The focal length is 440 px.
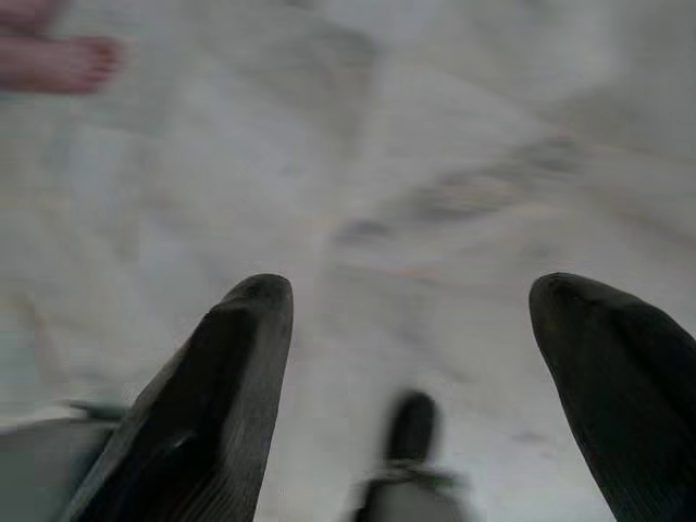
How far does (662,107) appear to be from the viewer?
0.801 meters

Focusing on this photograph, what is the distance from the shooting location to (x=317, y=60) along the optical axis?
2.618 ft

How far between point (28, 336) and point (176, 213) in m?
0.363

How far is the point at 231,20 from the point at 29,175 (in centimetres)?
48.7

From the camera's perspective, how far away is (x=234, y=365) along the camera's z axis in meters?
0.062

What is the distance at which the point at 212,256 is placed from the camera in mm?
781

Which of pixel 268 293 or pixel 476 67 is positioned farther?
pixel 476 67

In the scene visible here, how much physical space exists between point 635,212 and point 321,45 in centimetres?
65.4

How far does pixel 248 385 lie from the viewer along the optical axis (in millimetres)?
65

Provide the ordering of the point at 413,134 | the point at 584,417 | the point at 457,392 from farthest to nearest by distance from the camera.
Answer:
the point at 413,134, the point at 457,392, the point at 584,417

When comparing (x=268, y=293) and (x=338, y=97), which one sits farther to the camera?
(x=338, y=97)

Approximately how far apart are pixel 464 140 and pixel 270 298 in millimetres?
773

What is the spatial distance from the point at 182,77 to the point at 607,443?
35.28 inches

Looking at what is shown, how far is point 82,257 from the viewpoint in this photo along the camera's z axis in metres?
0.807

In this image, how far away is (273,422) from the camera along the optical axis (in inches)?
3.36

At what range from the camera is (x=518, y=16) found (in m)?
0.807

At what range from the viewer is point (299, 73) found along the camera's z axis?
2.616 feet

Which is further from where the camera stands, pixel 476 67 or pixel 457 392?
pixel 476 67

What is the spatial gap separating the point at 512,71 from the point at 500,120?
97 millimetres

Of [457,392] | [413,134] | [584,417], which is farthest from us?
[413,134]

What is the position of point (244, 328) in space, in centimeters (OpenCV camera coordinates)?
(-1.6, 1.2, 6.9)

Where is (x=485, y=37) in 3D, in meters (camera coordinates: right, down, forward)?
(0.263, -0.406, 0.805)

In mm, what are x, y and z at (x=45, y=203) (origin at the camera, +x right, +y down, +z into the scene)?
(-569, -97, 824)
